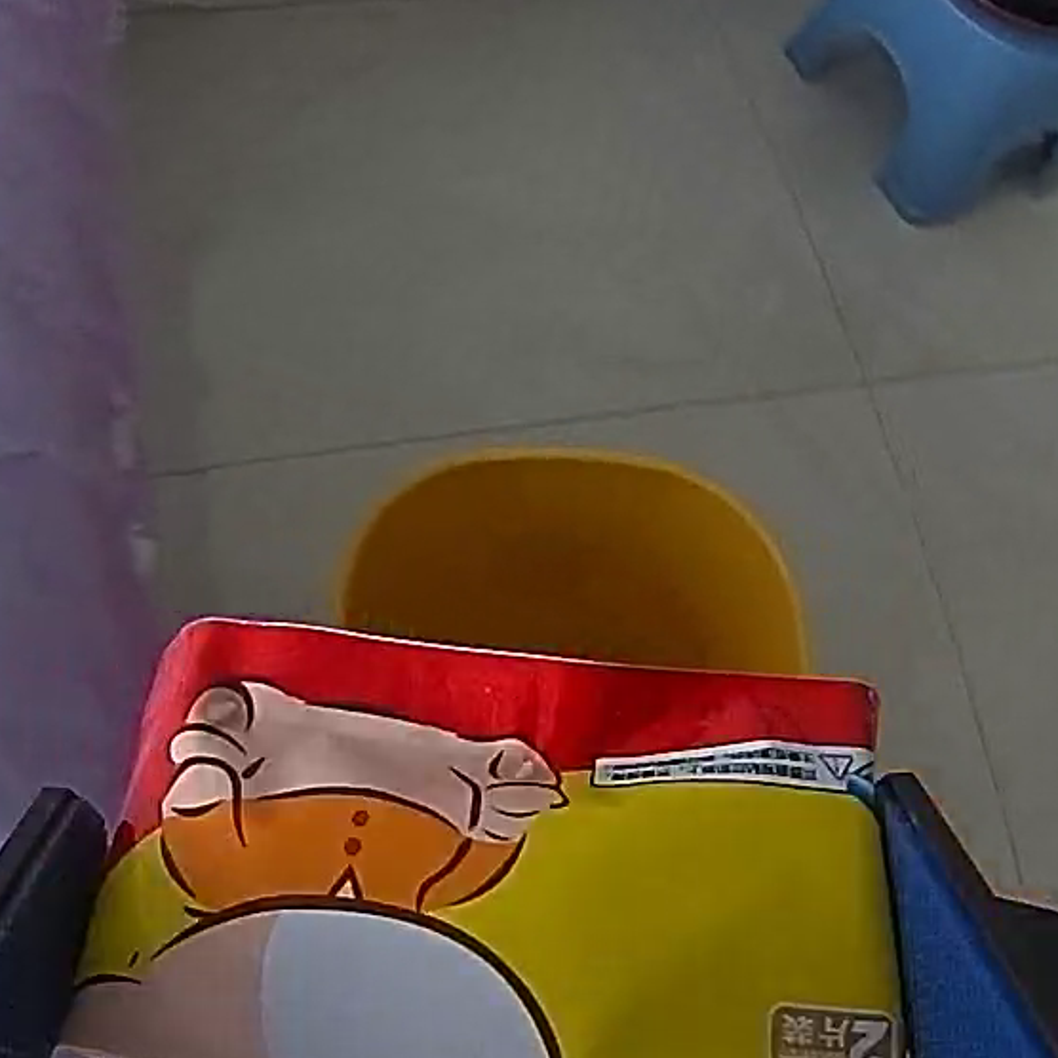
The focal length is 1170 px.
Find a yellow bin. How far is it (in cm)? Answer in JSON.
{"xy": [638, 560], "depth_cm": 59.7}
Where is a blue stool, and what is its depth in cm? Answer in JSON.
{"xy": [998, 88], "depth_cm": 96.0}
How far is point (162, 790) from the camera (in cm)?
10.9
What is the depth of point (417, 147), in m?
1.067
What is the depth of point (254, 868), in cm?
10.2
